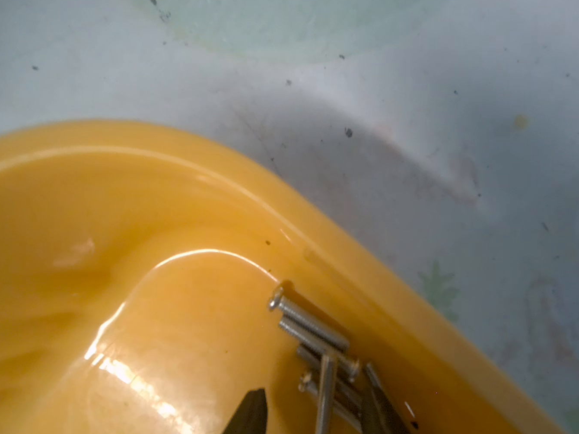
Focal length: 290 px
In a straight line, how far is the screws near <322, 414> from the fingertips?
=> Estimated at 11 millimetres.
